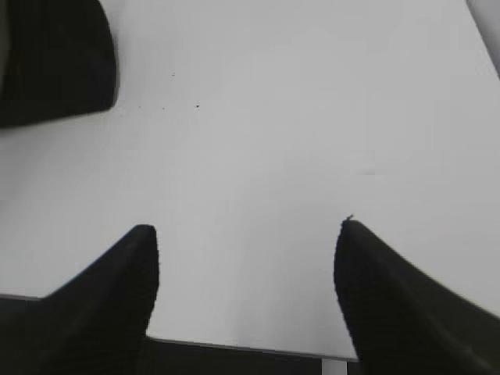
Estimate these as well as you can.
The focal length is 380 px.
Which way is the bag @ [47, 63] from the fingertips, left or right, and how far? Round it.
0.21m to the left, roughly.
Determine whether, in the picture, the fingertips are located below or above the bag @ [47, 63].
The fingertips appear below the bag @ [47, 63] in the picture.
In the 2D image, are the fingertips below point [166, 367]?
No.
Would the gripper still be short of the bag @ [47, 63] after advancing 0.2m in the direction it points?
Yes.
